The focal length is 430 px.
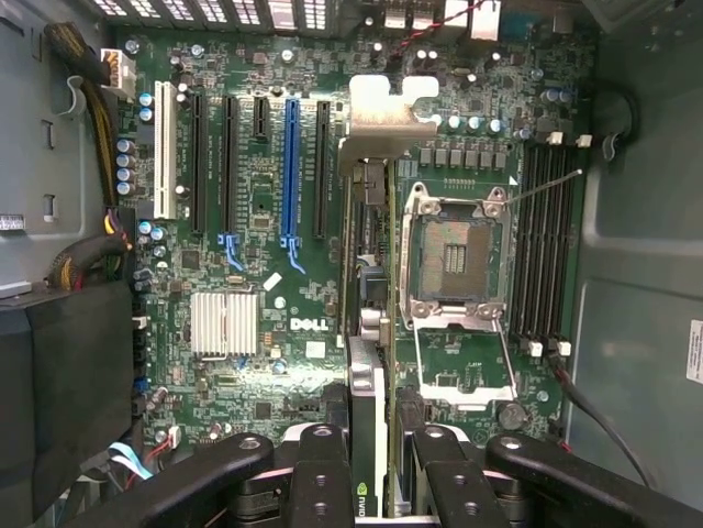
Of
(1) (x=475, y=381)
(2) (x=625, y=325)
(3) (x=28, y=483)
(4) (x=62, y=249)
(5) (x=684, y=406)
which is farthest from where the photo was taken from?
(1) (x=475, y=381)

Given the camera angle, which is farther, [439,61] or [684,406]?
[439,61]

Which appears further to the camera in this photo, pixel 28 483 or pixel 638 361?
pixel 638 361

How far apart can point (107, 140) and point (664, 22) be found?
0.330m

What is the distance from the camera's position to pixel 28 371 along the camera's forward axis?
0.181 meters

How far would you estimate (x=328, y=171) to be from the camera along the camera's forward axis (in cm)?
29.3

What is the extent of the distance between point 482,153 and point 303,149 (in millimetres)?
122

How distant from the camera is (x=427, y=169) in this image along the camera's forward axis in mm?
298

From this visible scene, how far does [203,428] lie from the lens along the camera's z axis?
12.06 inches

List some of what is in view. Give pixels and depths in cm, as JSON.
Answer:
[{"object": "square steel-framed CPU socket", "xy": [452, 253], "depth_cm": 30.4}, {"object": "green motherboard", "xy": [253, 276], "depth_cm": 29.9}]

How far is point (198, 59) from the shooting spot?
0.283m

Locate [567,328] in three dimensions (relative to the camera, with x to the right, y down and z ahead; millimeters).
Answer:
(159, 43, 316)

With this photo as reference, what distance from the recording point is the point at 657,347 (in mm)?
238

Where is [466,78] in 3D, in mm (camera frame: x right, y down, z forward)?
(79, -130, 293)

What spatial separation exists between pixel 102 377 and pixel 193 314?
0.068 m

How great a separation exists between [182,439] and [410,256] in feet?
0.679

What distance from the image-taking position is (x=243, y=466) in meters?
0.096

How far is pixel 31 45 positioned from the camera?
0.695 ft
